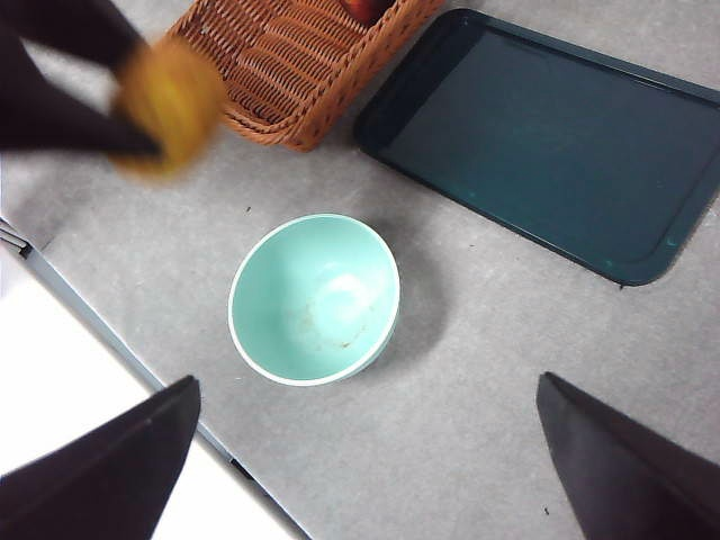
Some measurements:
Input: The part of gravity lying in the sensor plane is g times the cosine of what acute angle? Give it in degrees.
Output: 62
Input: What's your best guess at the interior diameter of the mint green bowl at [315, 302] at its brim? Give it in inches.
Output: 4.3
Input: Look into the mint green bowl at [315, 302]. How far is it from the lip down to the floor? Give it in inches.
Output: 2.3
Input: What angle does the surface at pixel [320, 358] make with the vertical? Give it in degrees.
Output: 43
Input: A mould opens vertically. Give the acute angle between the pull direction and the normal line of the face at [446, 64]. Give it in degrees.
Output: 0
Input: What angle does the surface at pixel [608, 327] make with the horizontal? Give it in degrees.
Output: 0
